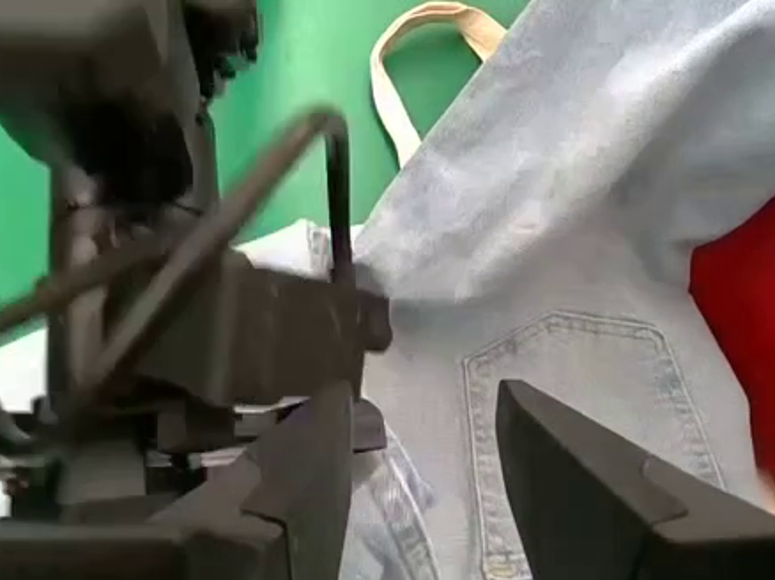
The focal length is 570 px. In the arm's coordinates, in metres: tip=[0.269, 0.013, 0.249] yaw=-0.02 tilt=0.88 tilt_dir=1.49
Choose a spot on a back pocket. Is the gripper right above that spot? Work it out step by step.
Back pocket: at (595, 359)
Where the gripper would land: (356, 566)
Error right in the picture ≈ 0.158 m
Error up in the picture ≈ 0.129 m
Picture right, in the arm's axes = (cos(yaw), sin(yaw)) = (cos(-0.02), sin(-0.02)) = (1.000, -0.020)
Picture up, in the arm's axes = (-sin(yaw), cos(yaw)) = (0.020, 1.000)
Move = error right * picture right + error up * picture up = 0.158 * (1.000, -0.020) + 0.129 * (0.020, 1.000) = (0.161, 0.126) m
New position = tip + move = (0.269, 0.013) + (0.161, 0.126) = (0.430, 0.139) m
Distance to move = sqrt(0.161^2 + 0.126^2) = 0.204 m
Lined up (within 0.02 m)? 0.204 >= 0.02, so no
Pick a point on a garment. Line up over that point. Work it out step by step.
Garment: at (646, 108)
Where the gripper would land: (356, 566)
Error right in the picture ≈ 0.142 m
Error up in the picture ≈ 0.206 m
Picture right, in the arm's axes = (cos(yaw), sin(yaw)) = (cos(-0.02), sin(-0.02)) = (1.000, -0.020)
Picture up, in the arm's axes = (-sin(yaw), cos(yaw)) = (0.020, 1.000)
Move = error right * picture right + error up * picture up = 0.142 * (1.000, -0.020) + 0.206 * (0.020, 1.000) = (0.146, 0.203) m
New position = tip + move = (0.269, 0.013) + (0.146, 0.203) = (0.415, 0.216) m
Distance to move = sqrt(0.146^2 + 0.203^2) = 0.250 m
Lined up already (within 0.02 m)? 0.250 >= 0.02, so no
